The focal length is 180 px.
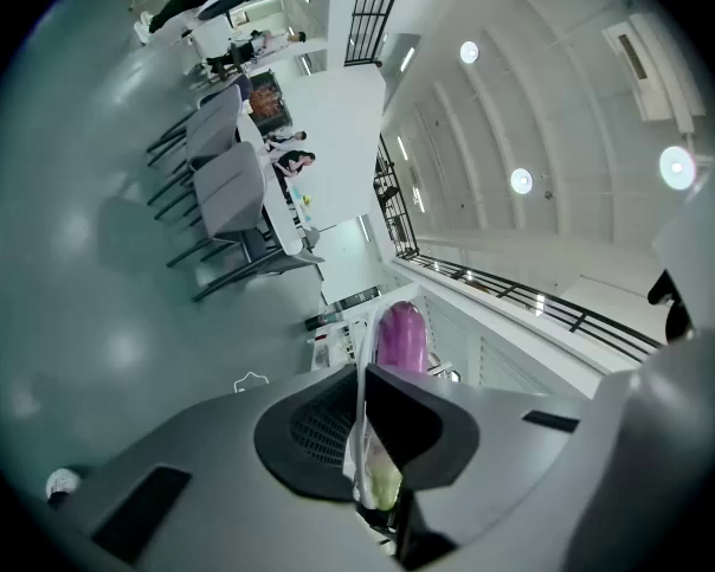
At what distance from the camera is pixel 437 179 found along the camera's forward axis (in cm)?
631.6

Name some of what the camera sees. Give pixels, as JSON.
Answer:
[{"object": "plate", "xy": [359, 379]}, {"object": "eggplant", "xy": [400, 338]}]

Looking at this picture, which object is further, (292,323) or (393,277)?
(393,277)

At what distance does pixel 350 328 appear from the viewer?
10.494 ft

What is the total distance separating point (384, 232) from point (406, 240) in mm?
1105

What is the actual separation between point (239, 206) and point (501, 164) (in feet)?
21.067

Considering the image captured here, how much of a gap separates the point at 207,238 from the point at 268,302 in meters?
1.504

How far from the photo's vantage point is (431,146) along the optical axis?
5.669m

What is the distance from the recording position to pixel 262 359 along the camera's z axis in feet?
5.086

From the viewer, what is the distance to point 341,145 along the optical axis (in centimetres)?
341.5

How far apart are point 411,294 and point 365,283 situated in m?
3.737

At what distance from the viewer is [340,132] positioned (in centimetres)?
331.5

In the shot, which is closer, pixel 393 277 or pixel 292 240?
pixel 292 240

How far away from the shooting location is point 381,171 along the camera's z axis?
533.2 centimetres

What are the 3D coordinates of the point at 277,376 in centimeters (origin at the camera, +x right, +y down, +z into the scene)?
(-83.5, 95.2, 169.2)

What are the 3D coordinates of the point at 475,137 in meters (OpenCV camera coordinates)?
(3.693, -4.585, 3.945)

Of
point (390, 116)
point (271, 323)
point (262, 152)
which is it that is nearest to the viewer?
point (262, 152)

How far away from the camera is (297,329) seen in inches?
113.32
